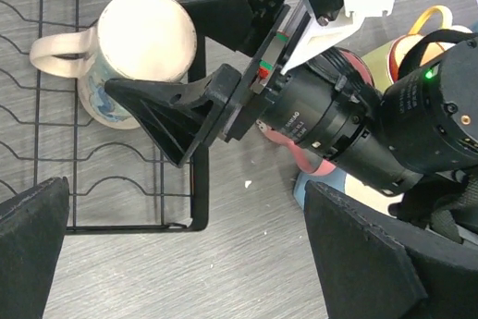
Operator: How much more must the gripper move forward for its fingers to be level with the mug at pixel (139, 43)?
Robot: around 15.8 centimetres
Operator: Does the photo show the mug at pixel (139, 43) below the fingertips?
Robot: no
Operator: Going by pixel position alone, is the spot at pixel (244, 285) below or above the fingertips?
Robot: below
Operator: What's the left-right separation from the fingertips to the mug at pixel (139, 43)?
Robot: left 3.6 centimetres
